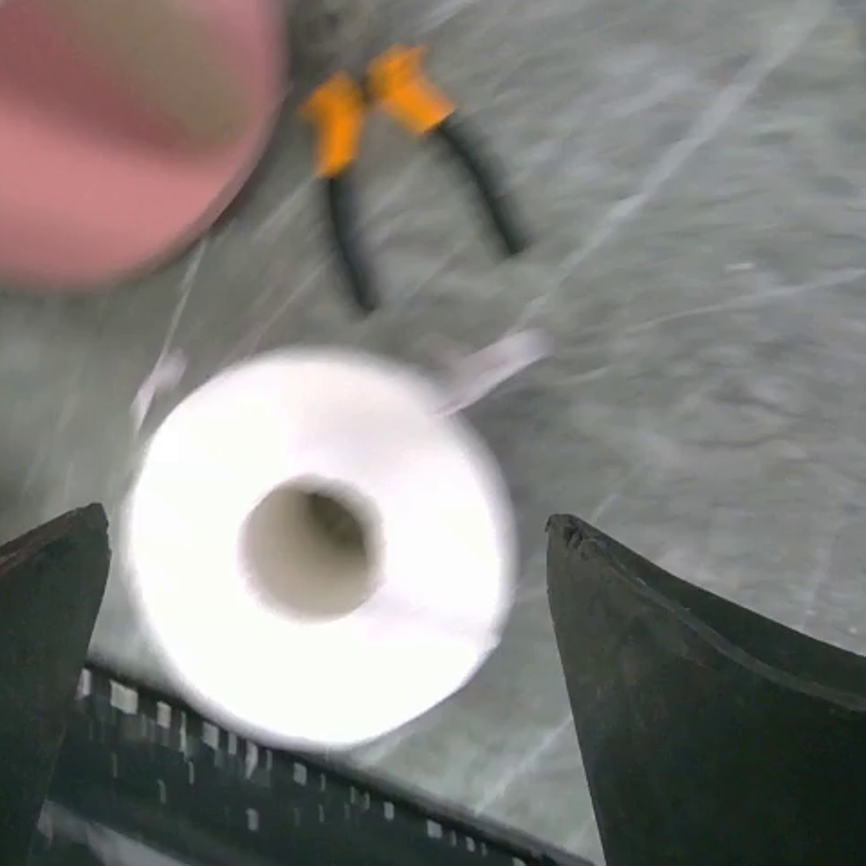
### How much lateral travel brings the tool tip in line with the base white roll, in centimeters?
Left by 0.4 cm

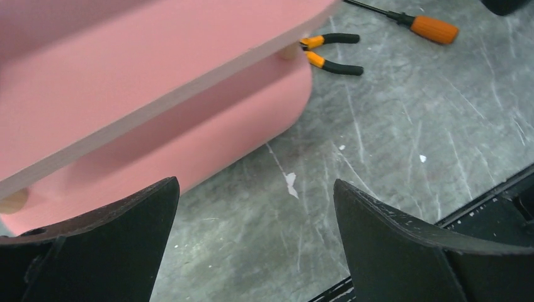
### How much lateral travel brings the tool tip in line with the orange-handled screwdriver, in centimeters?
Right by 26.3 cm

